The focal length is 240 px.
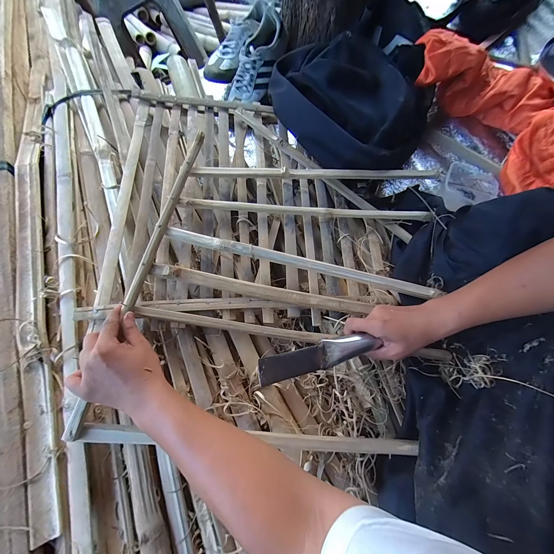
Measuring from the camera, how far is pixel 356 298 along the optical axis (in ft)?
1.412

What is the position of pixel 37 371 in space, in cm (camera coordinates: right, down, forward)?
(-34.1, 13.4, 34.3)

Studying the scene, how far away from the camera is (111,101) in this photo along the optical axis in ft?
1.695

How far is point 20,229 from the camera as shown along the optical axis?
0.412 meters

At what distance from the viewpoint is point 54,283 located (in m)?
0.388

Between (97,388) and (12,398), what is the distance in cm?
14.9

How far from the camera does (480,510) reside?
11.09 inches

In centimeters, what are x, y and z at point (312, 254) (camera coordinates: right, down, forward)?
(6.6, -4.3, 45.7)

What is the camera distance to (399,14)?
0.556 m

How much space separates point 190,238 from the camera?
401mm

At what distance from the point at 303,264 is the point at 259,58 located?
0.570 m

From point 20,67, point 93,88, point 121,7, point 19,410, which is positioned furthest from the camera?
point 121,7

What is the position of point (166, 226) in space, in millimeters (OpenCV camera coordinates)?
(-183, -83, 398)

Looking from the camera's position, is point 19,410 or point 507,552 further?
point 19,410

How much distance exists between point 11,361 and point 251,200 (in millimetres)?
472

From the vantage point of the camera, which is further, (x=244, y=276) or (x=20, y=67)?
(x=20, y=67)

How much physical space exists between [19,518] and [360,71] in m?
0.899

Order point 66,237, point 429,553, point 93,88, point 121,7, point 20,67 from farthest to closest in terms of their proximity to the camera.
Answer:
point 121,7
point 20,67
point 93,88
point 66,237
point 429,553

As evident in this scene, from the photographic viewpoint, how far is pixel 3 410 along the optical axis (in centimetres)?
31.9

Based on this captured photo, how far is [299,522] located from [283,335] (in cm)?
20.7

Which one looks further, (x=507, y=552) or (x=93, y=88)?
(x=93, y=88)

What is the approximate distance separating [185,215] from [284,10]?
0.711 metres

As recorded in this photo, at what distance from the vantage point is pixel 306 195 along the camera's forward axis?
50.7cm
